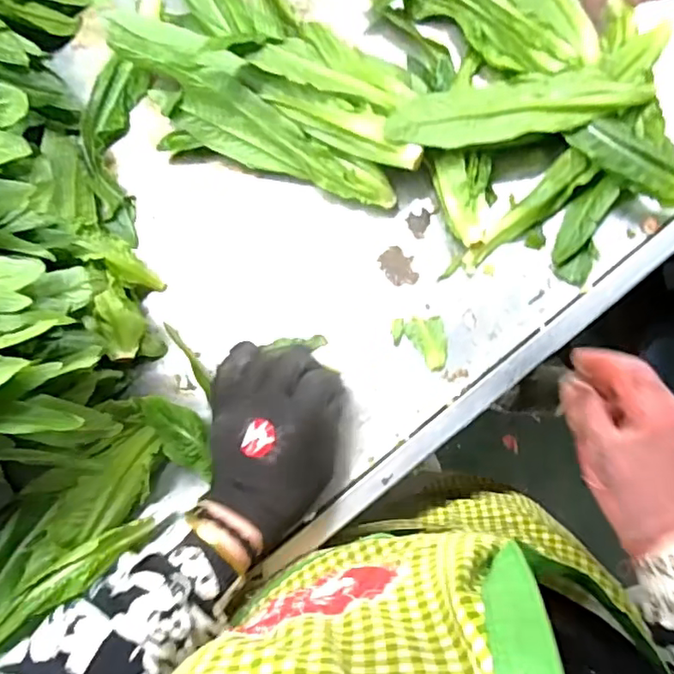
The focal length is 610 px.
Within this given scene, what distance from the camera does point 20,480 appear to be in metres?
0.485

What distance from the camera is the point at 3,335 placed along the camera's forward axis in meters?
0.362

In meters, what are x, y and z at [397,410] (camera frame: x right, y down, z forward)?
(0.050, 0.061, 0.490)

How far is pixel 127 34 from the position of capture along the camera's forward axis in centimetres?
50.3

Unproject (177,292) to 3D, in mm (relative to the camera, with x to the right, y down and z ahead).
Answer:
(-132, -35, 523)

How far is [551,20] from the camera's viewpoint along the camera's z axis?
0.498 m

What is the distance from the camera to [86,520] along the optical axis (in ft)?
1.528

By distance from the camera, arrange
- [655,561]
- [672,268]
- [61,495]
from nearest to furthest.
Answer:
[655,561]
[61,495]
[672,268]

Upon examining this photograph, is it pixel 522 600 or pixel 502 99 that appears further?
pixel 502 99

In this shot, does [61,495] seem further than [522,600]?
Yes

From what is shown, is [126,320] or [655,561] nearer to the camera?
[655,561]

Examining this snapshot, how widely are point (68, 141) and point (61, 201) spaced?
6.0 centimetres

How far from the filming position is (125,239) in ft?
1.701

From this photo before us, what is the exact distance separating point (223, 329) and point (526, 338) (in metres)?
0.250

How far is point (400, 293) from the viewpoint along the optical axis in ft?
1.663

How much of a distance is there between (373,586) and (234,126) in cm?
37.0

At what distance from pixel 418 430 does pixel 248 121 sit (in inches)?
10.93

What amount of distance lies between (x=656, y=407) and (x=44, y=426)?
366mm

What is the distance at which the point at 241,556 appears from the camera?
0.390 meters

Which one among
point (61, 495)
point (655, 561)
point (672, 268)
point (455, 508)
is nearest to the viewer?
point (655, 561)

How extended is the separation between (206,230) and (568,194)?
0.300m

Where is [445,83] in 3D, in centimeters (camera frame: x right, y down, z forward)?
(9.0, -20.5, 51.9)

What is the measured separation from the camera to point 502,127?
1.591 feet
